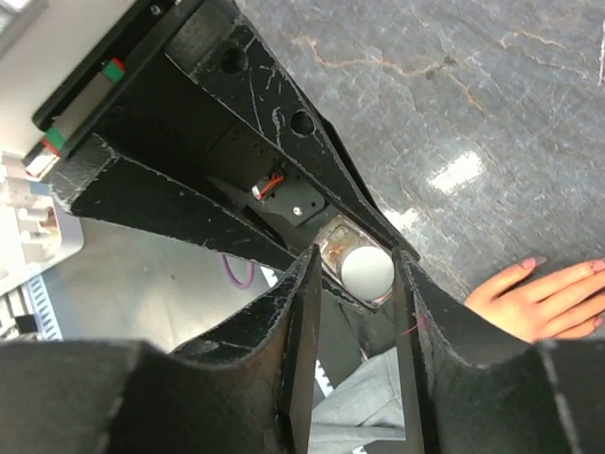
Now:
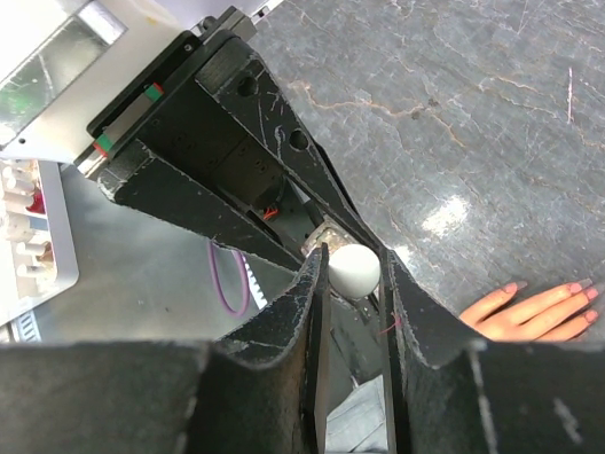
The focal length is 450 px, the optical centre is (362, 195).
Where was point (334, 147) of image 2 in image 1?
[342, 109]
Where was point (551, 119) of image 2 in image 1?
[580, 80]
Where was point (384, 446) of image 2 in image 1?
[393, 421]
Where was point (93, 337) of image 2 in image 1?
[101, 303]
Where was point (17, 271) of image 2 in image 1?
[21, 237]
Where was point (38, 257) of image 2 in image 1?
[42, 222]
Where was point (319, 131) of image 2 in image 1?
[325, 92]
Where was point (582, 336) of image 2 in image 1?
[603, 315]
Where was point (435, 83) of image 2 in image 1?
[453, 38]
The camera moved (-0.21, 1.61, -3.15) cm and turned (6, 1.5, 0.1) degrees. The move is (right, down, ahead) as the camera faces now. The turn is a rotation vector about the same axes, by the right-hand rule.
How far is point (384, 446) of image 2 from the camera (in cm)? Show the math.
In image 1: (393, 421)
Lens distortion: small
With the camera's turn undone = (393, 421) rotated by (-6, -1.5, -0.1) degrees = (383, 483)
Parallax in y = 483 − 446 = 37 px
Pixels from centre = 483 − 195 = 288 px
Depth = (focal length × move down − pixels from centre × move ahead) ÷ parallax = (450 × 1.61 − 288 × (-3.15)) ÷ 37 = (724.5 − (-907.2)) ÷ 37 = 1631.7 ÷ 37 = 44.1 cm
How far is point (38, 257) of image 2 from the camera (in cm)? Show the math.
In image 1: (42, 222)
Lens distortion: small
With the camera's turn undone = (42, 222) rotated by (-6, -1.5, -0.1) degrees = (20, 271)
Parallax in x = 20 − 38 = -18 px
Pixels from centre = 20 − 362 = -342 px
Depth = (focal length × move right − pixels from centre × move ahead) ÷ parallax = (450 × (-0.21) − (-342) × (-3.15)) ÷ (-18) = (-94.5 − 1077.3) ÷ (-18) = -1171.8 ÷ (-18) = 65.1 cm
